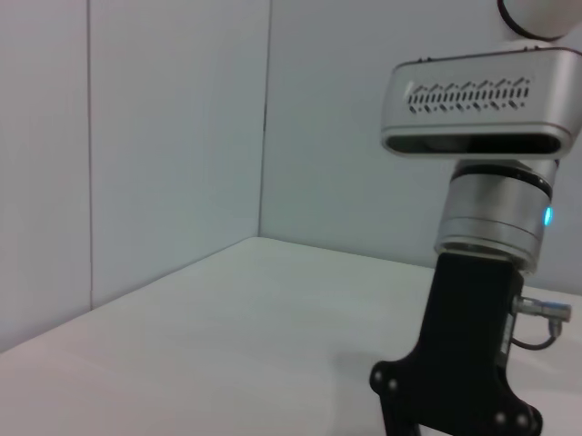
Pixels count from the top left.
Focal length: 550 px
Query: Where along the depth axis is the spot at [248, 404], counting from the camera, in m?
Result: ~0.454 metres
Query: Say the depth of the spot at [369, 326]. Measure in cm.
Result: ~62.4 centimetres
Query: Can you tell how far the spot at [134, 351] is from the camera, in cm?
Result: ~52.6 centimetres
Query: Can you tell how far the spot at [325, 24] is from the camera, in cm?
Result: ~84.0 centimetres
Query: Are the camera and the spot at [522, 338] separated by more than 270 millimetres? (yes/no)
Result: Yes
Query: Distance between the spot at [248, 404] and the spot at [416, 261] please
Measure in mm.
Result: ~484 millimetres
